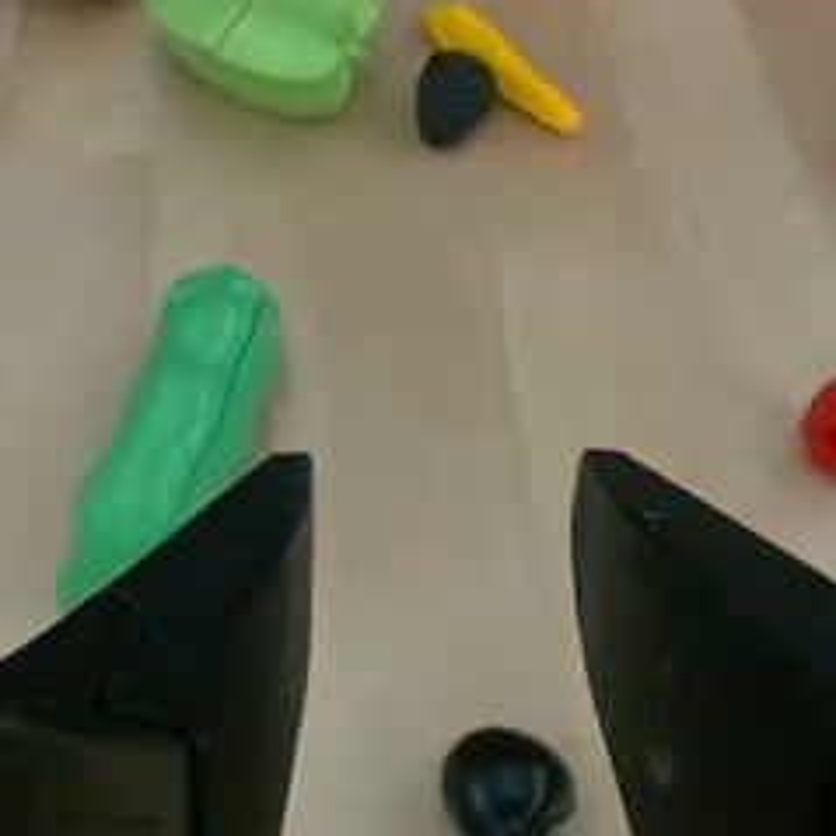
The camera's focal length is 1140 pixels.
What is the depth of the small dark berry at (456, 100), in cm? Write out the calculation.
Physical size ≈ 2.7 cm
Opposite edges: (456, 50), (456, 141)
Size in pixels = 141 − 50 = 91 px
Depth = focal length × physical size ÷ size in pixels = 1140 × 2.7 ÷ 91 = 33.8 cm
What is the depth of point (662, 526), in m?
0.09
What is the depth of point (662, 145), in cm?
33.1
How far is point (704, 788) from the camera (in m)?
0.08
